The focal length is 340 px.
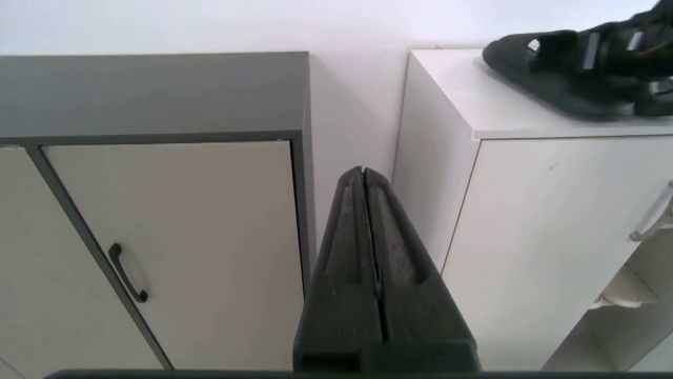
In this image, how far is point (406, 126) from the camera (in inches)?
23.18

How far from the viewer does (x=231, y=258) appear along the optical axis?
448 mm

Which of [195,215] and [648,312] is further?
[648,312]

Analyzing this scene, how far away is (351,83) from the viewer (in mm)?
589

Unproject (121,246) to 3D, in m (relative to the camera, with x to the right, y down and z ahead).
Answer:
(-0.268, 0.067, 0.429)

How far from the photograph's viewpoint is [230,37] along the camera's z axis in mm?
539

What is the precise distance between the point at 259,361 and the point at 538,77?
60.0 centimetres

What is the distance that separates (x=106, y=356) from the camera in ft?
1.869

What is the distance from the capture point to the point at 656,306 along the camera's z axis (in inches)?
24.87

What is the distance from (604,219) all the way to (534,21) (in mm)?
334

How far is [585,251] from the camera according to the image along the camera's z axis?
435 millimetres

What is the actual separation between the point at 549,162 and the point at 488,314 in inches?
10.36

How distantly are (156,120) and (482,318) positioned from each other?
0.514m

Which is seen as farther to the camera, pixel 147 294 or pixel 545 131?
pixel 147 294

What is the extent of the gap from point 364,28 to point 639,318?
2.474 feet

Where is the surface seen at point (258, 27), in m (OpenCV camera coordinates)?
(-0.119, -0.256, 0.532)

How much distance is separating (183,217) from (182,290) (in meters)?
0.139

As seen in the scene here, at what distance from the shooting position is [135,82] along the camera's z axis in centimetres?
44.8

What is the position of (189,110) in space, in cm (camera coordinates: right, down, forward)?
(-16.0, -9.2, 37.8)

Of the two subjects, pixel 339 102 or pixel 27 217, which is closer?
pixel 27 217

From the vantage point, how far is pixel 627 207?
394 mm
